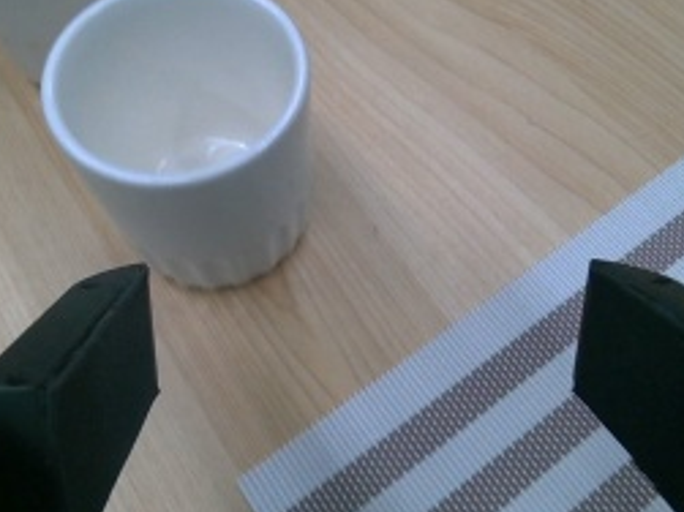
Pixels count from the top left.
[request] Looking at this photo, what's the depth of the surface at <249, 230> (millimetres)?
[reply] About 155 millimetres.
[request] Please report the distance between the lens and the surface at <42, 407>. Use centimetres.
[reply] About 6.0 centimetres.
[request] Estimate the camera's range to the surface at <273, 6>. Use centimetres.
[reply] About 14.7 centimetres.
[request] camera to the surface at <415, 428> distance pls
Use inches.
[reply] About 6.8 inches.
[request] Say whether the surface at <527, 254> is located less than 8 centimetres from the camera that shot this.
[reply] Nope.
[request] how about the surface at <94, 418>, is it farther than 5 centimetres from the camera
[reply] Yep.
